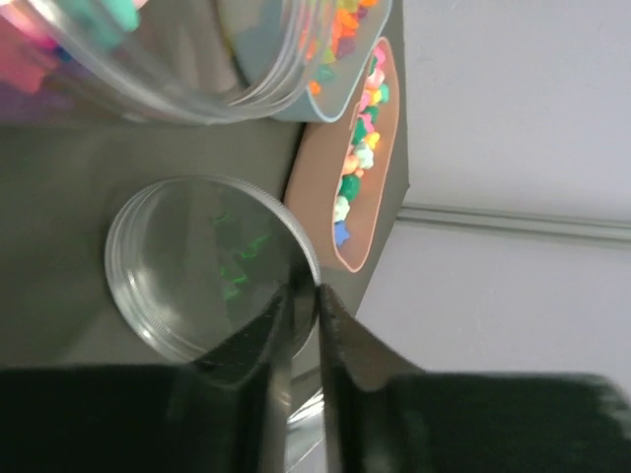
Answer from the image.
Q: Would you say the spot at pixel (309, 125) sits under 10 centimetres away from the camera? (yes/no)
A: no
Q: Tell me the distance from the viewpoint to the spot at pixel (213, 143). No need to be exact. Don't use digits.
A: twenty centimetres
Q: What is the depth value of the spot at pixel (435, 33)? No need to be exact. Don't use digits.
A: fifty-two centimetres
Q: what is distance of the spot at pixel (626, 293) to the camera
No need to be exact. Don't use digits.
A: forty-nine centimetres
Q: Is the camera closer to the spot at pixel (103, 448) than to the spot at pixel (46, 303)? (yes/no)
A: yes
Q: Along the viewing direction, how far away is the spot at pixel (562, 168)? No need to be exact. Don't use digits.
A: fifty-six centimetres
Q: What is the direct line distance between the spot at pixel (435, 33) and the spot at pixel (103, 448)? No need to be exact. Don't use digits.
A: sixty centimetres
